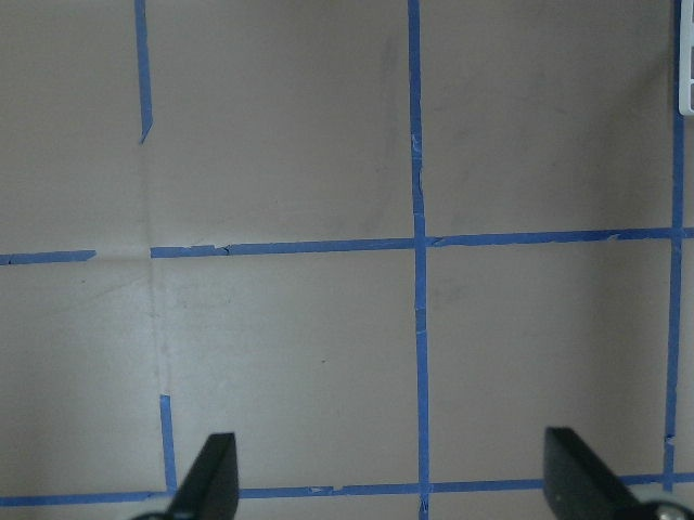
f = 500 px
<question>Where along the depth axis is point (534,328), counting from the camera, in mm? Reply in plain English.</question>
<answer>The z-distance from the camera to point (534,328) is 474 mm.</answer>
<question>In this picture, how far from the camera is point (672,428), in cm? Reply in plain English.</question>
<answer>The distance from the camera to point (672,428) is 48.3 cm.</answer>
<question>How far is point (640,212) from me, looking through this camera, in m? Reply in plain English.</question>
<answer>The z-distance from the camera to point (640,212) is 0.462 m.</answer>
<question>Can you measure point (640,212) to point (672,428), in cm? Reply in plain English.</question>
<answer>As the crow flies, point (640,212) to point (672,428) is 21.2 cm.</answer>
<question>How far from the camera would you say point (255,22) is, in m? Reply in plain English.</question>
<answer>Along the camera's viewing axis, point (255,22) is 0.446 m out.</answer>
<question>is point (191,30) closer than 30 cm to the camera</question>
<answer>no</answer>
